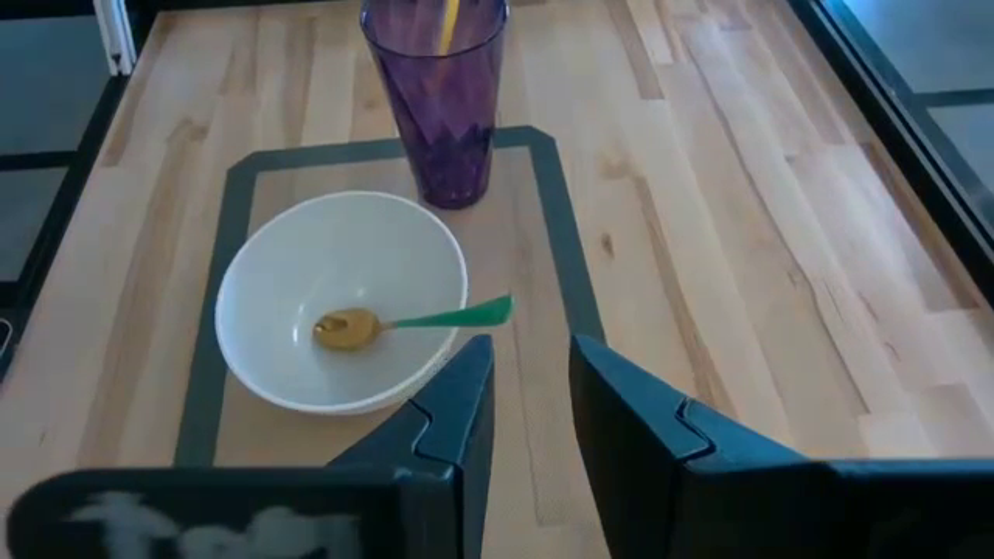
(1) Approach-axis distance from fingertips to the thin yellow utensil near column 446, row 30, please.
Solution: 29 cm
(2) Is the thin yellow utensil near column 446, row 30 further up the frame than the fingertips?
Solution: yes
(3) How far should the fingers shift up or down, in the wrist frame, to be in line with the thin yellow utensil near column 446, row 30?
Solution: 9 cm up
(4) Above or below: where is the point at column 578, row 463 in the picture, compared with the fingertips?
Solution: below
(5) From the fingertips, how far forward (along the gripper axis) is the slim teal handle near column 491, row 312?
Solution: 15 cm
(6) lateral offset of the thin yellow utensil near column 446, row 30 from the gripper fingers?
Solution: 4 cm left
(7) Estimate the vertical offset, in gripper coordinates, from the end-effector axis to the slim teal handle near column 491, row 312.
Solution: 6 cm down
